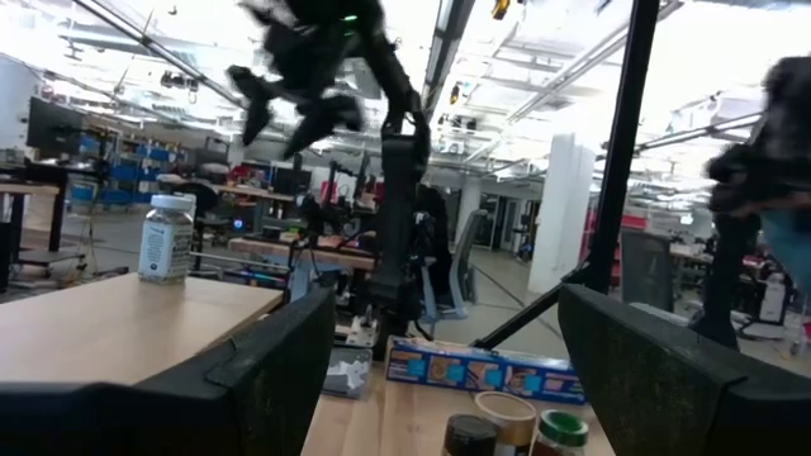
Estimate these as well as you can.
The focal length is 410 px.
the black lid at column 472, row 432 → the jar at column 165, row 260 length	0.41 metres
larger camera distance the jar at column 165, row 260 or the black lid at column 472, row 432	The jar
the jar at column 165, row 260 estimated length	0.11 metres
